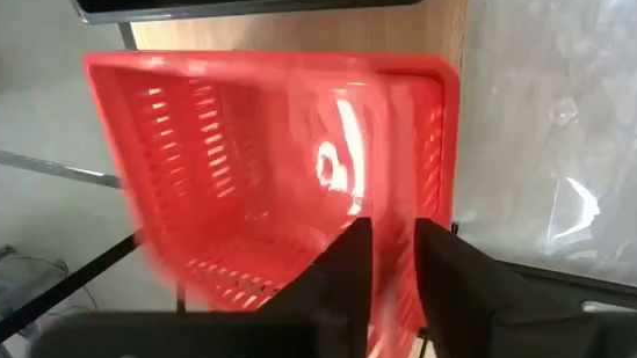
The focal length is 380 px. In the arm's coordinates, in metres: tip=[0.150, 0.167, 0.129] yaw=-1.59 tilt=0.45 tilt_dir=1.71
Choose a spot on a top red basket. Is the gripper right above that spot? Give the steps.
Top red basket: at (283, 177)
Where the gripper would land: (474, 117)
Offset right in the picture ≈ -0.104 m
Offset up in the picture ≈ -0.039 m
Picture right, in the arm's axes = (cos(yaw), sin(yaw)) = (cos(-1.59), sin(-1.59)) = (-0.019, -1.000)
Picture up, in the arm's axes = (-sin(yaw), cos(yaw)) = (1.000, -0.019)
Move = offset right × picture right + offset up × picture up = -0.104 × (-0.019, -1.000) + (-0.039) × (1.000, -0.019) = (-0.037, 0.105) m
Target = tip + move = (0.150, 0.167) + (-0.037, 0.105) = (0.113, 0.272) m
Length of the move = √((-0.037)² + 0.105²) = 0.111 m
Lined up (within 0.02 m)? 0.111 ≥ 0.02, so no
